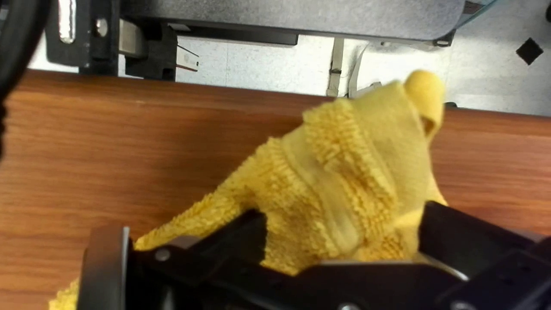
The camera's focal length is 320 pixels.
Query: Is it the case that the point at column 467, row 120 lies farther from the camera than the point at column 518, row 64? Yes or no?
Result: no
Query: Work out how far the point at column 142, row 103 is from the camera's viewpoint.
Result: 12.7 cm
Query: distance the point at column 436, row 208 and the point at column 142, row 103
Result: 12.4 cm
Query: Please tell me the depth of the point at column 436, row 208 as seen from the camera.
Result: 12.4 cm
